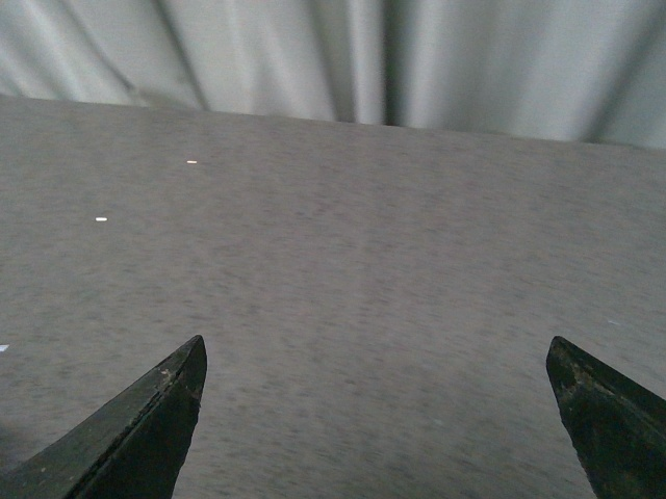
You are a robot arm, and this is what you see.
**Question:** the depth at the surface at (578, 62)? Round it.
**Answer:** 15 in

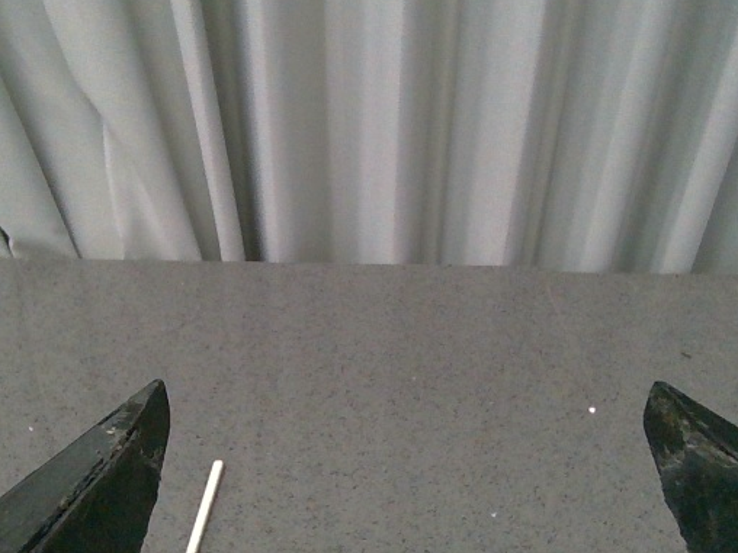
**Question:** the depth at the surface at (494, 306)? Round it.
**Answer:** 26 in

